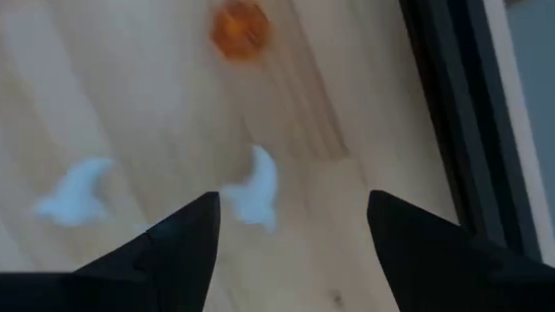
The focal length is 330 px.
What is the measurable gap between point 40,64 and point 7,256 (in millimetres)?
90

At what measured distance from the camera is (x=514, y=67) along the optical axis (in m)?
0.132

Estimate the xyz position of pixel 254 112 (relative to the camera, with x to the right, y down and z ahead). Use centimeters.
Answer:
(-1.0, -1.9, 14.2)

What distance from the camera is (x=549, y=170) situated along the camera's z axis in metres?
0.158

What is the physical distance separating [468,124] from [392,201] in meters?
0.061

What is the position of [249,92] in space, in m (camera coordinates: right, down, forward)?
(-0.012, -0.027, 0.140)

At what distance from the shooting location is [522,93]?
0.444 feet

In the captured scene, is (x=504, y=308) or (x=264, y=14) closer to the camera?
(x=504, y=308)

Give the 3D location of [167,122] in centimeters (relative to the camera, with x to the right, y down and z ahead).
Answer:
(-4.8, -1.5, 14.0)

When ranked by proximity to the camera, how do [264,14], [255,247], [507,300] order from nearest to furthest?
[507,300]
[264,14]
[255,247]

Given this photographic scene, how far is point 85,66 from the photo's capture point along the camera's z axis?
13.3cm

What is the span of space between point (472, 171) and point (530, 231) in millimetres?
39

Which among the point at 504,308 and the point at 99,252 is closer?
the point at 504,308

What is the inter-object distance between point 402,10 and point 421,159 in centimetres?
6.5

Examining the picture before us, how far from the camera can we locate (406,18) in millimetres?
137

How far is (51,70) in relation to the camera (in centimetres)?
13.3

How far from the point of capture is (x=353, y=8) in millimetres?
137

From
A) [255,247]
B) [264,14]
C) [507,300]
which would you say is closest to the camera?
[507,300]

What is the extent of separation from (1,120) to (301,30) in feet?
0.440

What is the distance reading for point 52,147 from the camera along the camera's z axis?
0.138m

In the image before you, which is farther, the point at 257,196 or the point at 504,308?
the point at 257,196

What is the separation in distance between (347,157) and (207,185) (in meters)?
0.064

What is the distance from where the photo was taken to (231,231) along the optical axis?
151 millimetres
